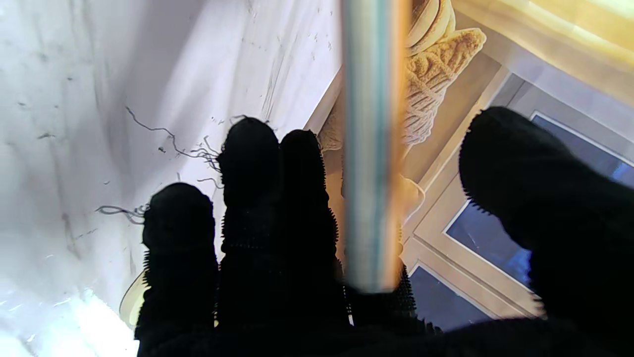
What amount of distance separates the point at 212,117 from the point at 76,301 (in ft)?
0.503

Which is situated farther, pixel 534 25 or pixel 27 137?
pixel 534 25

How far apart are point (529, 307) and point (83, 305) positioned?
20.49 inches

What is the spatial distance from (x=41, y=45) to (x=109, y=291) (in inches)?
7.26

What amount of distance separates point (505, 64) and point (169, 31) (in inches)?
17.56

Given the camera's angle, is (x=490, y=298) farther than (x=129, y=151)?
Yes

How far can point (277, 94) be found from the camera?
0.840 ft

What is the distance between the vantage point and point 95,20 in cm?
10.0

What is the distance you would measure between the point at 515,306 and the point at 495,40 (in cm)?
39.0

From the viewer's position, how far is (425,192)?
0.434 meters

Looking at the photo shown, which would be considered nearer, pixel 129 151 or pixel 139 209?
pixel 129 151

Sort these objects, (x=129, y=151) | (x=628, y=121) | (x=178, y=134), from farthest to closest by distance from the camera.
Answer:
(x=628, y=121), (x=178, y=134), (x=129, y=151)

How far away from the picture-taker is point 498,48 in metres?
0.393

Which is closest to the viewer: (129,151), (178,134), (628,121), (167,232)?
(167,232)

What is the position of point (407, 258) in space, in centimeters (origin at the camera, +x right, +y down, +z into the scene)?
(15.2, 13.2, 44.7)

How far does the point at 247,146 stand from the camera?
0.088 m

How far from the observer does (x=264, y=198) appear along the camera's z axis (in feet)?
0.280

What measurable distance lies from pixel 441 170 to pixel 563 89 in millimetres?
194

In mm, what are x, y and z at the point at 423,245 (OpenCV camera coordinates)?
(175, 108, 437)

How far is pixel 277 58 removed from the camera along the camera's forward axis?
0.222 m

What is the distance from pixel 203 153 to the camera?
0.690 feet

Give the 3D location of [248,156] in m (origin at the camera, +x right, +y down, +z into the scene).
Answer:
(-0.021, -0.007, 0.087)

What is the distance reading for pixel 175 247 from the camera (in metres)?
0.087
